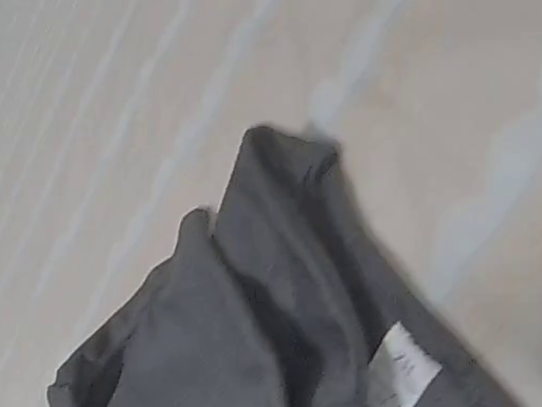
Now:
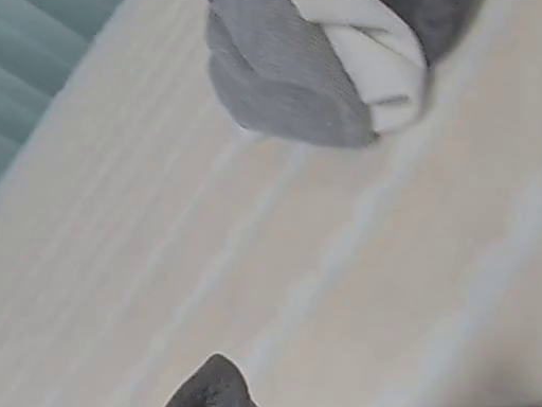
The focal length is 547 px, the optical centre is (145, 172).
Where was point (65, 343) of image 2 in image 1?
[21, 150]
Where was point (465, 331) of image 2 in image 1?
[223, 80]
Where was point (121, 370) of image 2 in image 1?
[52, 157]
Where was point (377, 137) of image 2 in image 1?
out of view
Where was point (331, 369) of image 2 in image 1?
[158, 121]
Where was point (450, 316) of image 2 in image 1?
[217, 71]
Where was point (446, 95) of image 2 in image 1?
out of view
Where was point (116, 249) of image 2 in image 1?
[50, 67]
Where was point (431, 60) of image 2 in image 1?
out of view
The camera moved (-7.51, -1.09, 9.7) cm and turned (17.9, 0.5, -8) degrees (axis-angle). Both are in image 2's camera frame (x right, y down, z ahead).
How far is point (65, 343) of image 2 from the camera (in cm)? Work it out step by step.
In image 1: (21, 150)
Lens distortion: too large to triangulate
Depth by eye ≈ 44.9 cm
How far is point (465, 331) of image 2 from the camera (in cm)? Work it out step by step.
In image 1: (223, 80)
Lens distortion: too large to triangulate
Depth by eye ≈ 17.0 cm
